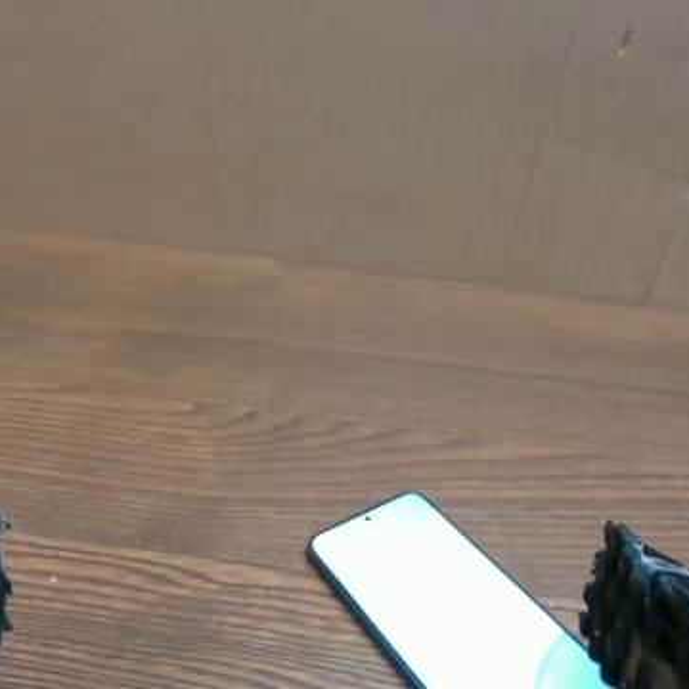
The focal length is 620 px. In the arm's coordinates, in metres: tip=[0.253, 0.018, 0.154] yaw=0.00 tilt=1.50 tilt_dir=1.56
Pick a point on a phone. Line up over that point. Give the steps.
Phone: pixel (464, 632)
Spot straight below the gripper: below the image
Offset right in the image ≈ 0.089 m
Offset up in the image ≈ 0.106 m
Image right, in the arm's axes = (cos(yaw), sin(yaw)) = (cos(0.00), sin(0.00)) = (1.000, 0.000)
Image up, in the arm's axes = (-sin(yaw), cos(yaw)) = (0.000, 1.000)
Move = offset right × image right + offset up × image up = 0.089 × (1.000, 0.000) + 0.106 × (0.000, 1.000) = (0.089, 0.106) m
Target = tip + move = (0.253, 0.018) + (0.089, 0.106) = (0.342, 0.124) m
Distance to move = √(0.089² + 0.106²) = 0.138 m
Lined up before the move (within 0.02 m)? 0.138 ≥ 0.02, so no
